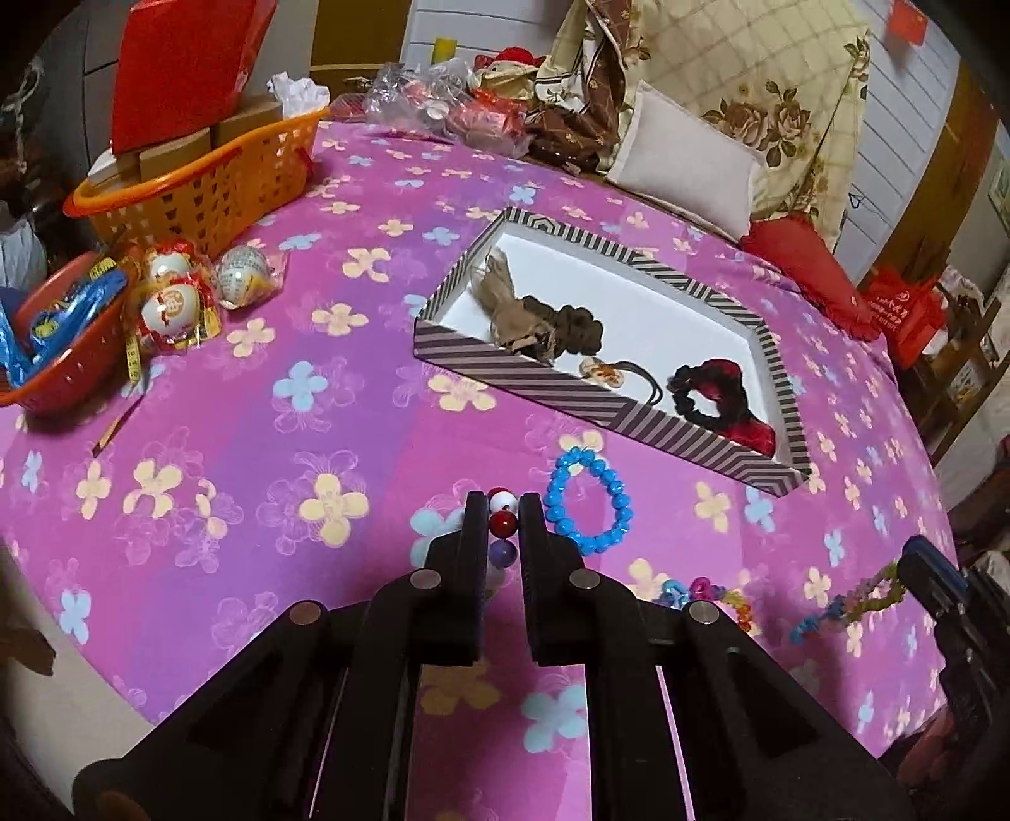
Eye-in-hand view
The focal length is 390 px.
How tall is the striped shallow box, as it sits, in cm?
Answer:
2.9 centimeters
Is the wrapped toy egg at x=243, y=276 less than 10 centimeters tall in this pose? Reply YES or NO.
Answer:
YES
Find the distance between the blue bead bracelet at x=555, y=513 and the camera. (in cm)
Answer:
21.1 centimeters
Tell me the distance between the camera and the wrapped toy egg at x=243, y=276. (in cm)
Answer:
23.9 centimeters
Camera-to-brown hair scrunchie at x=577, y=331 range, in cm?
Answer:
29.6 centimeters
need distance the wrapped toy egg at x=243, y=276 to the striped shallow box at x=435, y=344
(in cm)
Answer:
16.7 centimeters
